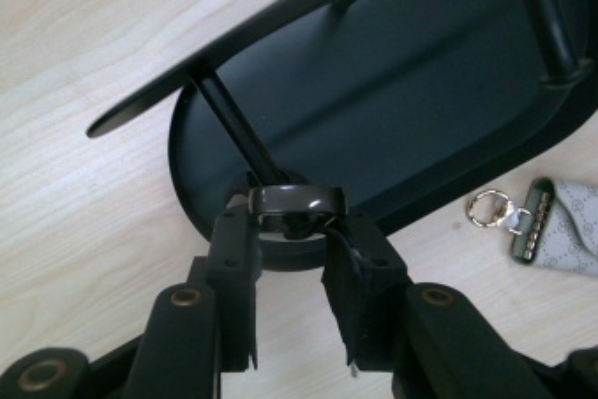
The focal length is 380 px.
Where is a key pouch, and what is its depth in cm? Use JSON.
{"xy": [572, 240], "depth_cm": 26.3}
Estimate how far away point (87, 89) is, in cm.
24.4
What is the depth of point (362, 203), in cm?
27.1
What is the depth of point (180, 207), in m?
0.26
